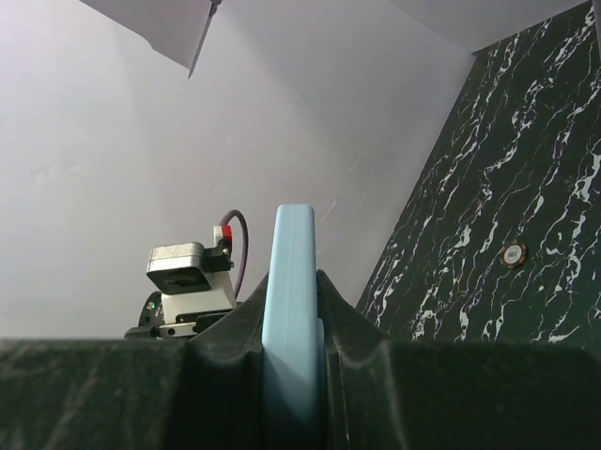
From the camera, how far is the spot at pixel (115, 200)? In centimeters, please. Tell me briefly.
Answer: The z-distance from the camera to the spot at pixel (115, 200) is 75.6 centimeters.
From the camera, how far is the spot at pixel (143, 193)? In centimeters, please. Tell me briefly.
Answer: The z-distance from the camera to the spot at pixel (143, 193) is 76.4 centimeters.
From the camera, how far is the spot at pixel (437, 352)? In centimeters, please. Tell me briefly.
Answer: The z-distance from the camera to the spot at pixel (437, 352) is 4.0 centimeters.
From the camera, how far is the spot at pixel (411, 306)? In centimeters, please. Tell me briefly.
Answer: The z-distance from the camera to the spot at pixel (411, 306) is 65.4 centimeters.
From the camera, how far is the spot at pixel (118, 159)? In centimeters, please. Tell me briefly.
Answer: The z-distance from the camera to the spot at pixel (118, 159) is 74.5 centimeters.
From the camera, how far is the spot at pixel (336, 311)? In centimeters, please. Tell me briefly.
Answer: The z-distance from the camera to the spot at pixel (336, 311) is 9.8 centimeters.
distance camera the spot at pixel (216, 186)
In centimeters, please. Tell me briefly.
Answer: The camera sees the spot at pixel (216, 186) at a depth of 79.1 centimeters.
